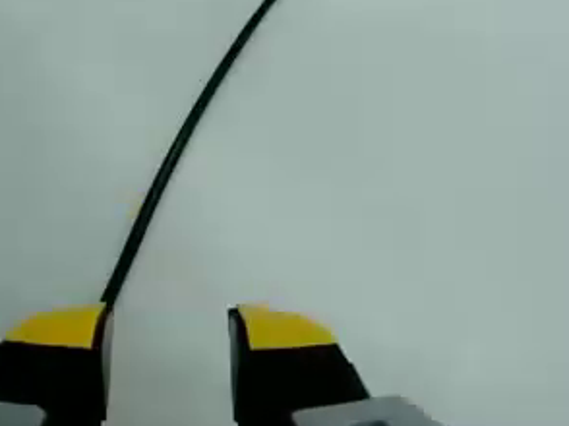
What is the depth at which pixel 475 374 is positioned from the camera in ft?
0.616

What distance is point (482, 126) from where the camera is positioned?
0.243 m

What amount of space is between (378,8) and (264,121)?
135 mm

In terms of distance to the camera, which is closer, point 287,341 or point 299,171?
point 287,341

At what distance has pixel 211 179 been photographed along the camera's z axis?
0.194m

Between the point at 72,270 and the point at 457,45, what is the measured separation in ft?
0.938

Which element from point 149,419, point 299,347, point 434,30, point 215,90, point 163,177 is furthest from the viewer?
point 434,30

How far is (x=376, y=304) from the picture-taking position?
0.623 feet

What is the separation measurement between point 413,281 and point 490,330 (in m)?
0.059

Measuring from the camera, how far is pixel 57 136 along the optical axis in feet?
0.600

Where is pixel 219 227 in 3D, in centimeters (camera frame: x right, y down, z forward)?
(-2.9, 0.7, 18.7)

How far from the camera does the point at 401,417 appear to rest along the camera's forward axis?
6.6 centimetres

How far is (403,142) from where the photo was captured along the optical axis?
22.4 cm

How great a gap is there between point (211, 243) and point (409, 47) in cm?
18.4

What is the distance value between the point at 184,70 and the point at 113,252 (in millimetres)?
108

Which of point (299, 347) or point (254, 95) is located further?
point (254, 95)

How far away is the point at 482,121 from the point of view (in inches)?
9.62

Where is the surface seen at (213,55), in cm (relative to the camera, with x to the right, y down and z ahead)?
(-3.9, -9.0, 21.9)

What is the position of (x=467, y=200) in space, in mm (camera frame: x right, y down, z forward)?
(107, -2, 220)

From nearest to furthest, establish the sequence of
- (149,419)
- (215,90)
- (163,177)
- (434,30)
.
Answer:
(149,419) → (163,177) → (215,90) → (434,30)

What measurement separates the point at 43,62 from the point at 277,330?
203 millimetres

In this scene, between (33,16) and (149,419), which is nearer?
(149,419)

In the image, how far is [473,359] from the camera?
0.190 m
